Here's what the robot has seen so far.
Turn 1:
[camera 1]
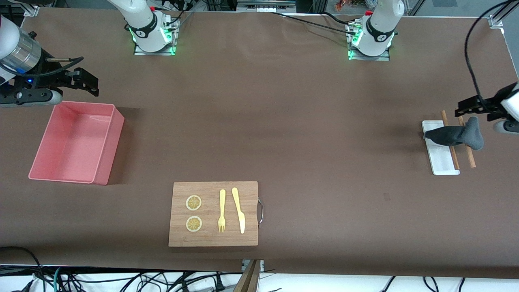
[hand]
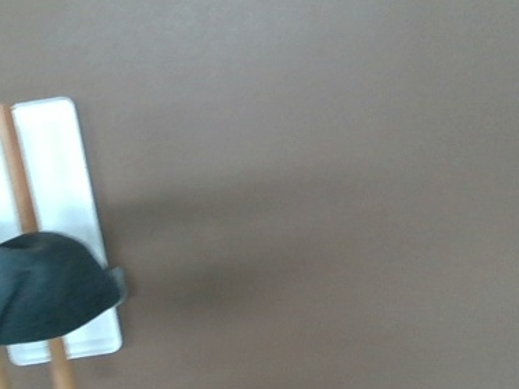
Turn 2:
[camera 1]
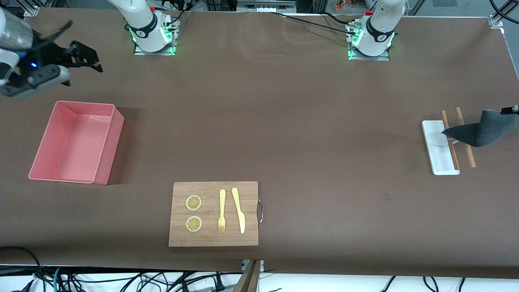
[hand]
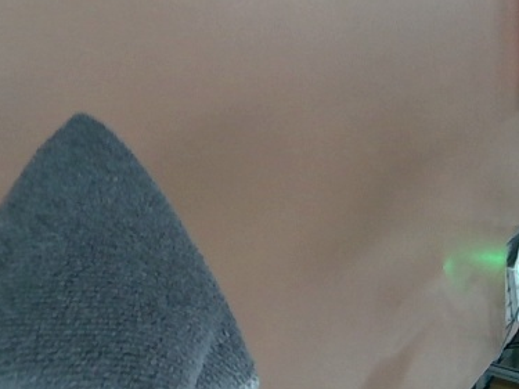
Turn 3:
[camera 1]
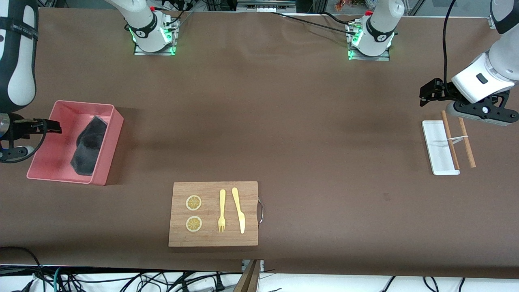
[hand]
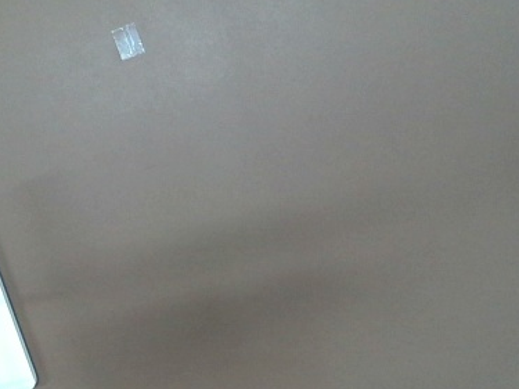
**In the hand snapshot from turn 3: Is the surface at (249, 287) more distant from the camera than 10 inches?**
yep

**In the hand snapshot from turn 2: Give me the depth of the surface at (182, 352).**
The surface at (182, 352) sits about 5.3 inches away.

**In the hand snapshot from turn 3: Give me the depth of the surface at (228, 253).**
22.0 inches.

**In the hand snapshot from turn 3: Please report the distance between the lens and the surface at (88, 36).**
20.3 inches from the camera.

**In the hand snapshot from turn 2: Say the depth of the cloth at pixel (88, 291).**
5.1 inches.

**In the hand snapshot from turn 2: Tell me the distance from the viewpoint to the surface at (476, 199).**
Looks like 45.6 inches.

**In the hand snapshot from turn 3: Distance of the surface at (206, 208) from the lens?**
The depth is 21.6 inches.

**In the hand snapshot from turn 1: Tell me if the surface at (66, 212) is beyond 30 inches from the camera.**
nope

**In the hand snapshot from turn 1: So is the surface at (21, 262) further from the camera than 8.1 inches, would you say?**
yep

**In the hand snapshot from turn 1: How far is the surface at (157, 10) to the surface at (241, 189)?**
Estimated: 6.6 inches.

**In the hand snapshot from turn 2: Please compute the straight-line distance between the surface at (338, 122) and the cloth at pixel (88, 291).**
Somewhere around 26.2 inches.

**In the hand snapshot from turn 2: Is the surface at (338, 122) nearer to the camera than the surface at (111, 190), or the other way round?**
The surface at (111, 190) is closer.

